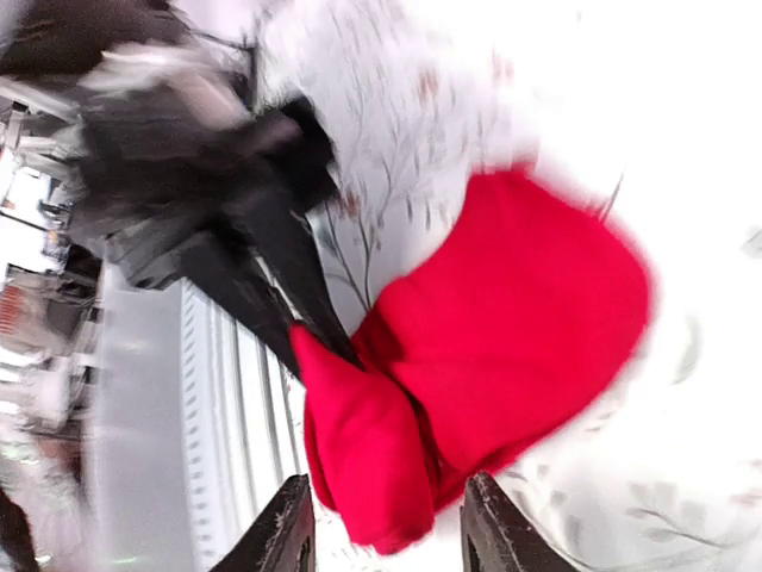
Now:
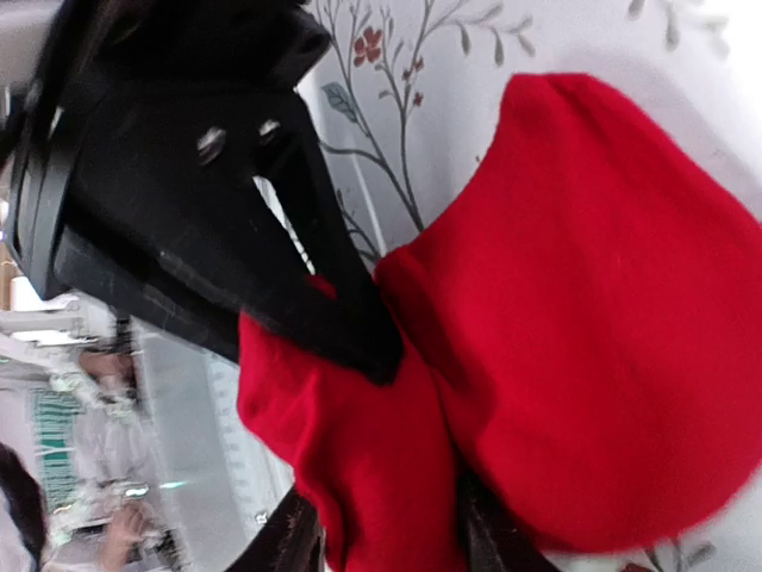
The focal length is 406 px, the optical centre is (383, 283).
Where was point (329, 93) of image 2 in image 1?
[320, 237]
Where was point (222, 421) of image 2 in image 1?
[186, 483]
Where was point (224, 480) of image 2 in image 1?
[177, 540]
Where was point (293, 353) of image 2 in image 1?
moved
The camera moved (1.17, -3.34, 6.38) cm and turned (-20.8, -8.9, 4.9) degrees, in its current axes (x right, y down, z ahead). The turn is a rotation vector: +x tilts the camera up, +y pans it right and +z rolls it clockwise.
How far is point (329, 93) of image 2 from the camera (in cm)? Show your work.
In image 1: (320, 237)
Lens distortion: too large to triangulate
Depth by eye ≈ 14.1 cm
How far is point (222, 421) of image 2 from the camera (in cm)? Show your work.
In image 1: (186, 483)
Lens distortion: too large to triangulate
Depth by eye ≈ 23.2 cm
